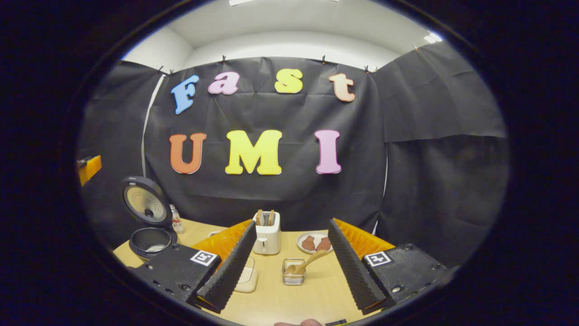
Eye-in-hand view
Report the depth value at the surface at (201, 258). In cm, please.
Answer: The depth is 5.7 cm.
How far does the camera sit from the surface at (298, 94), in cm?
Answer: 94.0 cm, roughly.
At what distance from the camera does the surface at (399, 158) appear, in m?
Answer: The camera is 0.805 m from the surface at (399, 158).
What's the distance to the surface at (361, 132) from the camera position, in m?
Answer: Roughly 0.949 m.
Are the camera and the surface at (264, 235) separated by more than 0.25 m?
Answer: yes
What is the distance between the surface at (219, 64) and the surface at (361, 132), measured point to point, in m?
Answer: It's about 1.324 m.
